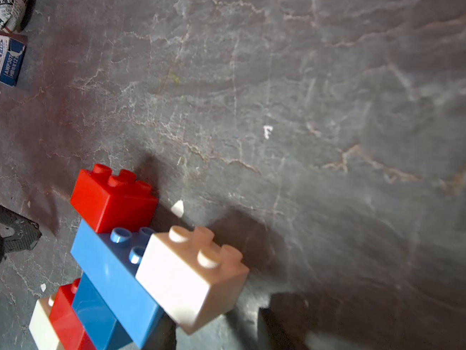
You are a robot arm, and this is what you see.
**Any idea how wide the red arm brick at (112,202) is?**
4.3 centimetres

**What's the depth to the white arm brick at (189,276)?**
8.1 centimetres

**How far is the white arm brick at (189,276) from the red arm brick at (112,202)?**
5.5 centimetres

